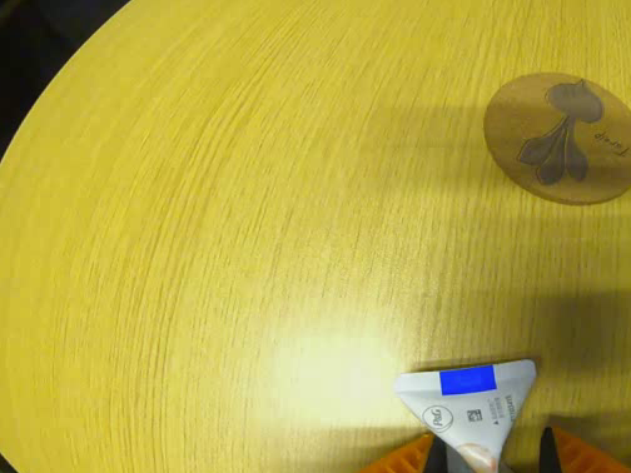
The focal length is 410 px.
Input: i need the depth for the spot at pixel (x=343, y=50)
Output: About 20.0 cm.
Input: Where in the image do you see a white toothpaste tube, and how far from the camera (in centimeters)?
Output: (x=468, y=407), 10.9 cm
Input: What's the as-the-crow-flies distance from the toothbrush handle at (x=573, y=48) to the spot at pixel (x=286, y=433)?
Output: I don't see any toothbrush handle in this image.
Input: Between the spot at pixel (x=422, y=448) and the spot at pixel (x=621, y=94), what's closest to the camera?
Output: The spot at pixel (x=422, y=448).
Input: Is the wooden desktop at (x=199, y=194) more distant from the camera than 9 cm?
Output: Yes.
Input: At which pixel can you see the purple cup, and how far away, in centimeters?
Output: I don't see a purple cup.
